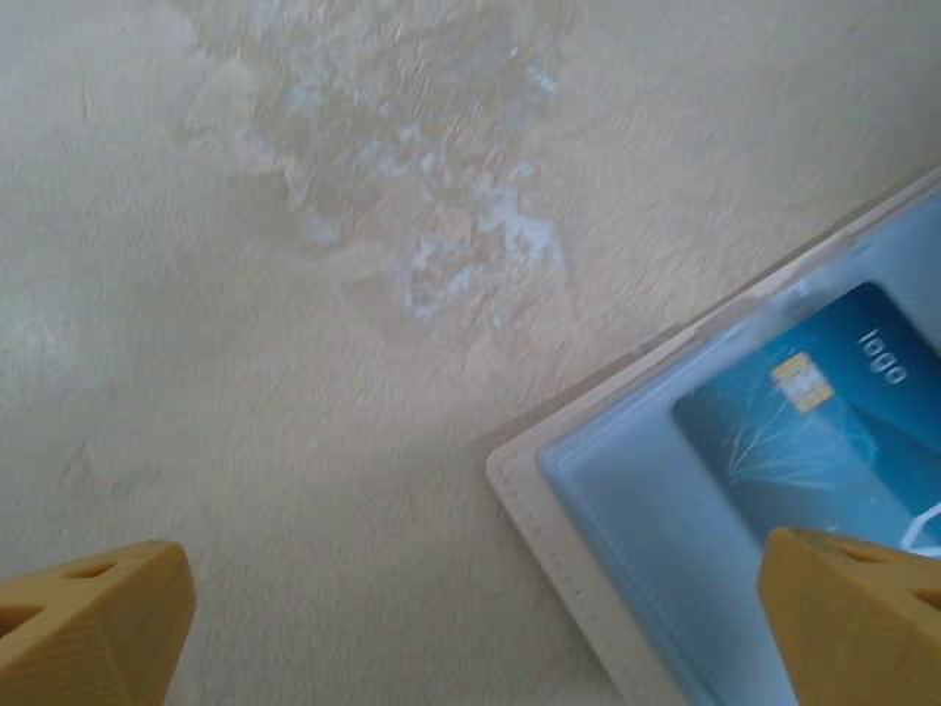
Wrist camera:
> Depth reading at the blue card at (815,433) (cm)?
About 12 cm
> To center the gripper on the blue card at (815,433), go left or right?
Right
